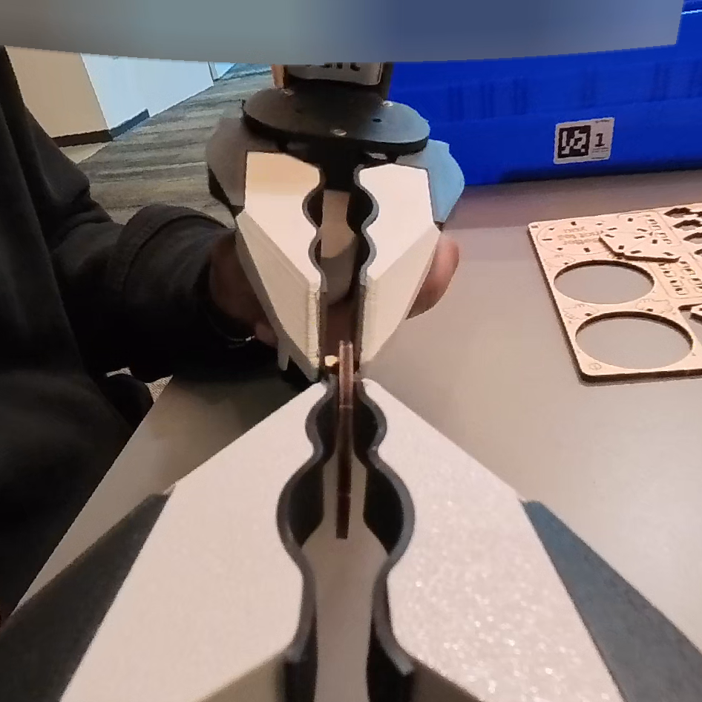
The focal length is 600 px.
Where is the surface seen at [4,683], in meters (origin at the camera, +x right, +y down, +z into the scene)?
(-0.039, 0.037, 0.062)

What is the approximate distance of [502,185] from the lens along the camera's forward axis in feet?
1.664

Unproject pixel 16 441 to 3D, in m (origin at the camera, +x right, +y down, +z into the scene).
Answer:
(-0.148, 0.042, 0.260)

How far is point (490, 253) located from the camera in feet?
1.341

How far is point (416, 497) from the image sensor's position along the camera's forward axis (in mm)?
93

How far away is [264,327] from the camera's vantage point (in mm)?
289

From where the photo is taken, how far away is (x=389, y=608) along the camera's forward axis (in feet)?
0.237

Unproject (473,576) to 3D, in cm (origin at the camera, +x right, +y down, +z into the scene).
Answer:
(1.7, 3.1, 7.7)

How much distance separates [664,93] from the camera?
0.445m

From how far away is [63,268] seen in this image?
372mm

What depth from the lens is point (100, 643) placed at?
0.219 feet

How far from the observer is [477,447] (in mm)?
257
